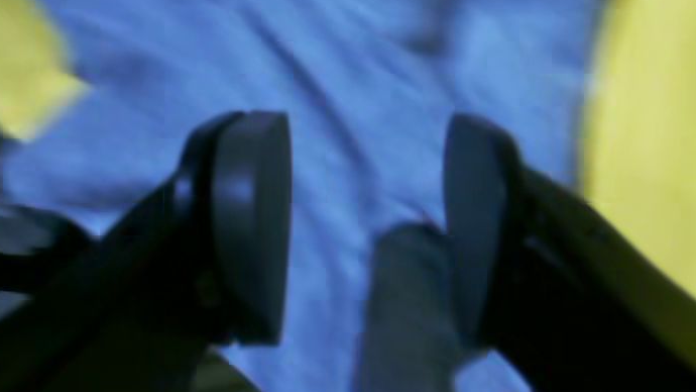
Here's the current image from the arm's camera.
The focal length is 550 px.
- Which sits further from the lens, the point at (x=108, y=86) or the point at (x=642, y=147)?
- The point at (x=108, y=86)
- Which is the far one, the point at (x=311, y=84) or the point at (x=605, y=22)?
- The point at (x=311, y=84)
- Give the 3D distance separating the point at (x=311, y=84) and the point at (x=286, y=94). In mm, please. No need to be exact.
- Approximately 11 millimetres
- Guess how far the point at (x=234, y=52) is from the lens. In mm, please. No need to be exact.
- Approximately 231 millimetres
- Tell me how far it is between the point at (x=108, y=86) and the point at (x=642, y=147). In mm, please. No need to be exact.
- Approximately 225 millimetres
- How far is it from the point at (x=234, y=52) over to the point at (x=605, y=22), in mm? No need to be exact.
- Approximately 142 millimetres
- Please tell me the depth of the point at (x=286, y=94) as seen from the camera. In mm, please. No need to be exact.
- Approximately 218 millimetres
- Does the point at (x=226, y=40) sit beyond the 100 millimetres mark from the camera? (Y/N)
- Y
